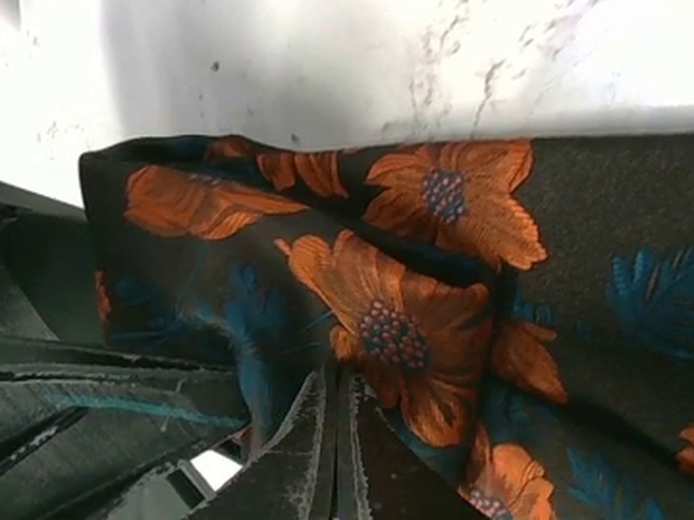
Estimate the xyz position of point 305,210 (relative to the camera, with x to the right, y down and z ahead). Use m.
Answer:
(-0.008, -0.009, 0.141)

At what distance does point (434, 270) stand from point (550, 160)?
29 millimetres

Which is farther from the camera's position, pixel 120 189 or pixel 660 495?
pixel 120 189

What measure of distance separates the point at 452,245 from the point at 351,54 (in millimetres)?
44

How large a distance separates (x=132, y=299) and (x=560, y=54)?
99 millimetres

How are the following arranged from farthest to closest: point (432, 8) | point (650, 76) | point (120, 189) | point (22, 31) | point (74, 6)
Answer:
point (22, 31) → point (74, 6) → point (120, 189) → point (432, 8) → point (650, 76)

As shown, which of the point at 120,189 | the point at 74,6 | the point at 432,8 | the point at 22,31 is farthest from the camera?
the point at 22,31

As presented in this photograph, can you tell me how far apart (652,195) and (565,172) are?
0.045ft

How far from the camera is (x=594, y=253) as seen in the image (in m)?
0.11

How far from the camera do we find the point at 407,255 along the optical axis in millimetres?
134

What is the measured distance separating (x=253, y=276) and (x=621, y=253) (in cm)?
6.6

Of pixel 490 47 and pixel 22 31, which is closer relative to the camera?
pixel 490 47

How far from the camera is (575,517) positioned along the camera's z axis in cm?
13.5

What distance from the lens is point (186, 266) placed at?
0.15 m

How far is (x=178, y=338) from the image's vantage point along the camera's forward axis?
15.7 cm

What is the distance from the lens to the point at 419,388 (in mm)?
135

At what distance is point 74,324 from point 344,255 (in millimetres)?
101

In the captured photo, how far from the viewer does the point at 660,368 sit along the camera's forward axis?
0.11 meters

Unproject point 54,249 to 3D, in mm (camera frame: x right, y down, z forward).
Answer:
(-74, -3, 191)

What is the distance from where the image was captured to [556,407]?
0.13m

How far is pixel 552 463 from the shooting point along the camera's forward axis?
0.14 metres

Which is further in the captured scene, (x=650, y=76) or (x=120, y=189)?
(x=120, y=189)

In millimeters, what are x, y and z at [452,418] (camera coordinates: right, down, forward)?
(19, 29, 137)
